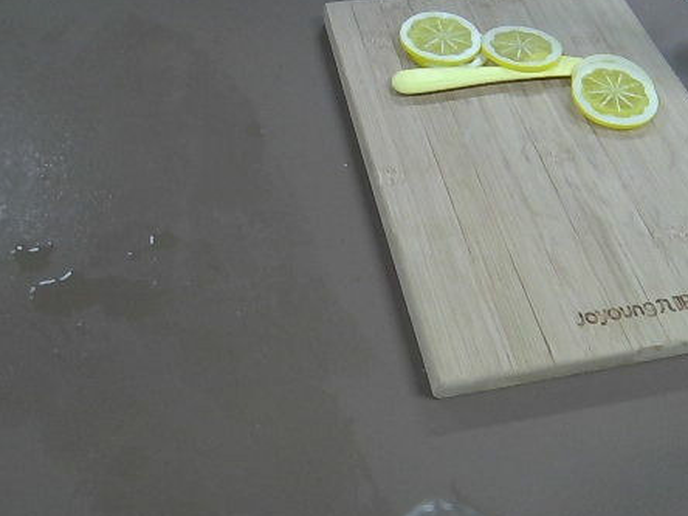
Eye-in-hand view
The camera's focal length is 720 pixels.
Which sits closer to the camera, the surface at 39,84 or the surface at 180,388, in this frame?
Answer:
the surface at 180,388
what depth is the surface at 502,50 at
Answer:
51cm
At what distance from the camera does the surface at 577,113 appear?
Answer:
49cm
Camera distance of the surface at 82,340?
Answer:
39cm
